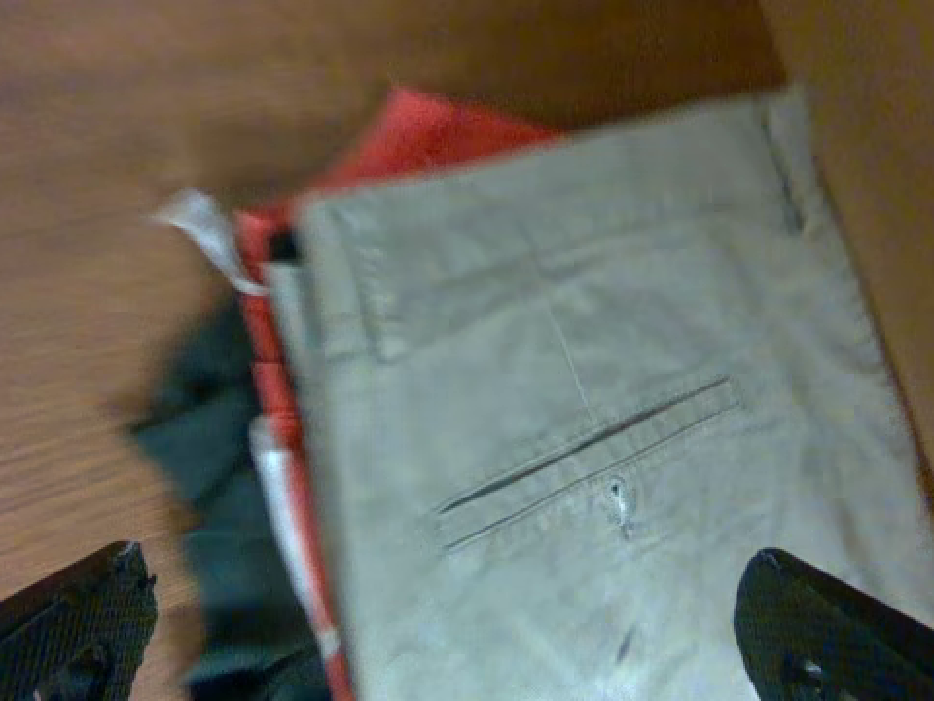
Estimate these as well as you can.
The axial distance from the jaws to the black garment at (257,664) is 3 in.
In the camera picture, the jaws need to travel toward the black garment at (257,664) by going down.
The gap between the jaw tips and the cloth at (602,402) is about 6 in.
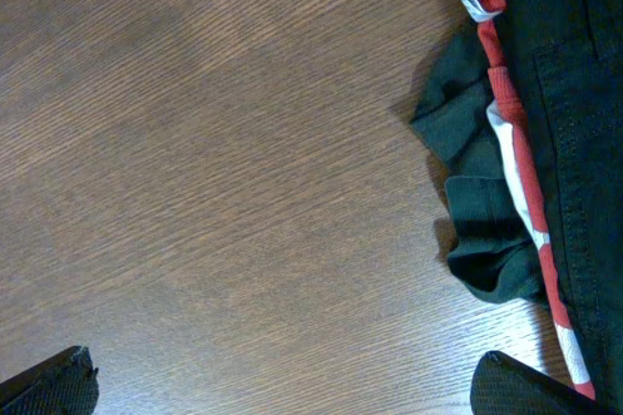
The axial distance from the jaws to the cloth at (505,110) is 6 in.
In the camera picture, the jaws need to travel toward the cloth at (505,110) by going up.
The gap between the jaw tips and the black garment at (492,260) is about 8 in.
